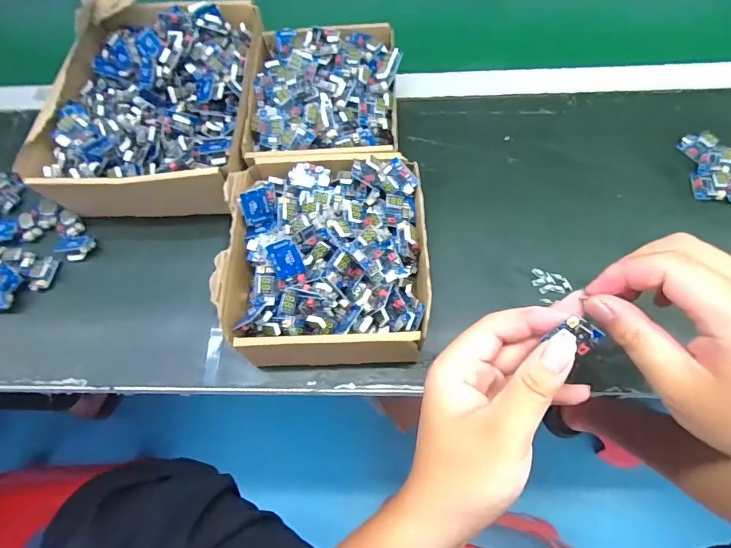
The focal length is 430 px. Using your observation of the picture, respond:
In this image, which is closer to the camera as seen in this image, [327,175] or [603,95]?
[327,175]

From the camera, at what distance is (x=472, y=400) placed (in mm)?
244

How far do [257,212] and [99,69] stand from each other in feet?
0.827

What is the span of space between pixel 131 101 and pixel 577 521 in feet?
3.824

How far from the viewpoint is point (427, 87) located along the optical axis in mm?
475

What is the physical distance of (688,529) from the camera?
832mm

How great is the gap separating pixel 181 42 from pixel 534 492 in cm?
114.5

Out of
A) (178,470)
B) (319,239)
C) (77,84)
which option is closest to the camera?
(319,239)

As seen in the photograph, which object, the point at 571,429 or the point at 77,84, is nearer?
the point at 77,84

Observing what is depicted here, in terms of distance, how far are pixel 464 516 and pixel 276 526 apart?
0.978 feet

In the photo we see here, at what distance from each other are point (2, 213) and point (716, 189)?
671 mm

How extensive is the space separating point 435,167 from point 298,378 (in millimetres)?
242

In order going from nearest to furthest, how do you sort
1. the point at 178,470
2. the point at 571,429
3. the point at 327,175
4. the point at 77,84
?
the point at 327,175 → the point at 77,84 → the point at 178,470 → the point at 571,429

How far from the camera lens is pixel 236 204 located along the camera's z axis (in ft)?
1.129

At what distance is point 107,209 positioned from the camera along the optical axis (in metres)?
0.410

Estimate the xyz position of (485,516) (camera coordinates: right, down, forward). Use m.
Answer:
(0.063, 0.128, 0.226)

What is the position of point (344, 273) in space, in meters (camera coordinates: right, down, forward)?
(-0.016, -0.001, 0.324)

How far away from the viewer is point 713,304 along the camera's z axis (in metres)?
0.214

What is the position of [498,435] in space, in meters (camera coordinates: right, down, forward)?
(0.069, 0.084, 0.224)

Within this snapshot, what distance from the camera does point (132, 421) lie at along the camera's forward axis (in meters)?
1.339

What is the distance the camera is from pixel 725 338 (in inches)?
8.29

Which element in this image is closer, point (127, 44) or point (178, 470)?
point (127, 44)

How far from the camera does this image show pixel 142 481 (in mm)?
440
